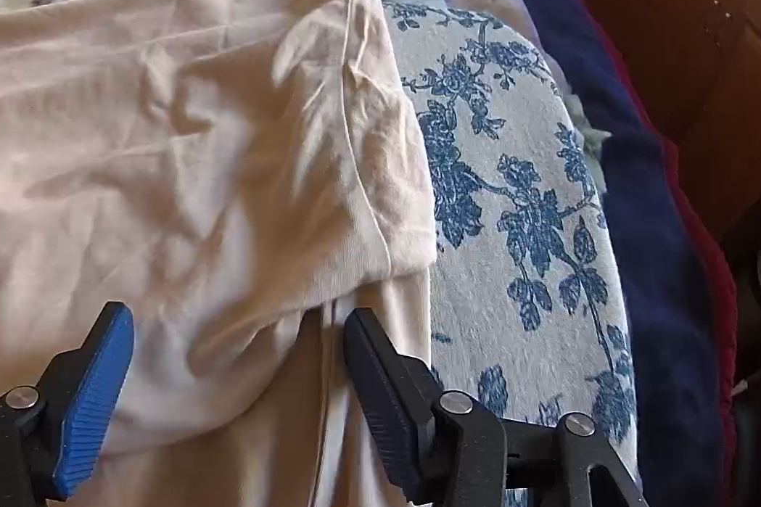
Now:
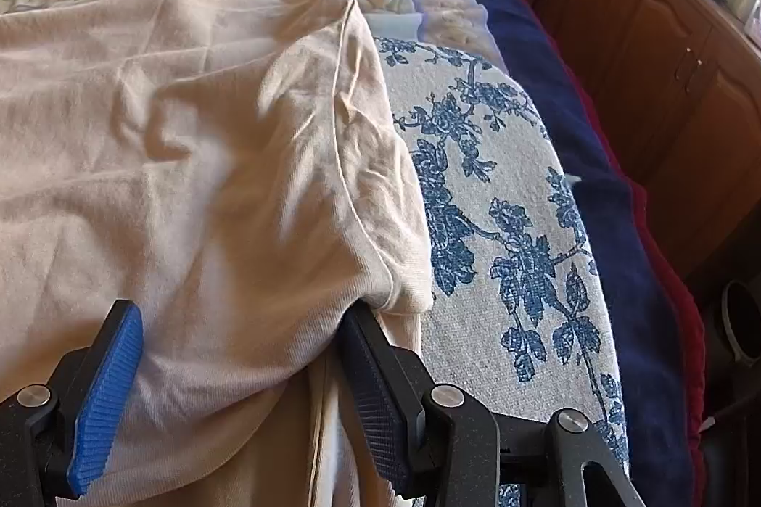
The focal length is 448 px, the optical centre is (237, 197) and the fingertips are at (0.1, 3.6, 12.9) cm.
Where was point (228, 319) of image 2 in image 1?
[248, 270]
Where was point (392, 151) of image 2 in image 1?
[398, 114]
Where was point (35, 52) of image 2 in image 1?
[65, 41]
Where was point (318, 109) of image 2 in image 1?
[328, 78]
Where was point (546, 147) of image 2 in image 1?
[556, 103]
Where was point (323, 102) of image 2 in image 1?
[333, 71]
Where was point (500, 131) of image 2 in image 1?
[510, 89]
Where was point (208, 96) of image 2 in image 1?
[227, 71]
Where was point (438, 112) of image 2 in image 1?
[448, 73]
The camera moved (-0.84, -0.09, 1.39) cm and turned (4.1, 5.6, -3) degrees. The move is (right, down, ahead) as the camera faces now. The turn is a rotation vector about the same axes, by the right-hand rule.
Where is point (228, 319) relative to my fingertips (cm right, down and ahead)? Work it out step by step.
Match in image 1: (248, 270)
Lens distortion: small
Without the rotation = (248, 270) rotated by (-4.1, -5.6, 3) degrees = (199, 303)
Disparity in x = 199 - 228 = -29 px
Pixels from centre = 199 - 237 = -38 px
Depth = (focal length * move right - pixels from centre * move ahead) / disparity = (448 * (-0.84) - (-38) * 1.39) / (-29) = (-376.32 - (-52.82)) / (-29) = -323.5 / (-29) = 11.2 cm
Right of the camera = (x - centre x) * depth / focal length = (228 - 237) * 11.2 / 448 = -0.2 cm
Down from the camera = (y - centre y) * depth / focal length = (319 - 197) * 11.2 / 448 = 3.0 cm
Offset = (right, down, depth) - fingertips = (-0.2, 3.0, 11.2) - (0.1, 3.6, 12.9) = (-0.3, -0.6, -1.7) cm
Between the fingers? yes
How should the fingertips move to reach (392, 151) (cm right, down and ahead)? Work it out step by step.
Match in image 1: (398, 114)
Lens distortion: small
Without the rotation = (398, 114) rotated by (-4.1, -5.6, 3) degrees = (352, 156)
Disparity in x = 352 - 392 = -40 px
Pixels from centre = 352 - 237 = 115 px
Depth = (focal length * move right - pixels from centre * move ahead) / disparity = (448 * (-0.84) - 115 * 1.39) / (-40) = (-376.32 - 159.85) / (-40) = -536.17 / (-40) = 13.4 cm
Right of the camera ≈ 4.9 cm
Down from the camera ≈ -1.4 cm
Offset = (right, down, depth) - fingertips = (4.9, -1.4, 13.4) - (0.1, 3.6, 12.9) = (4.8, -5.0, 0.5) cm
Between the fingers? no
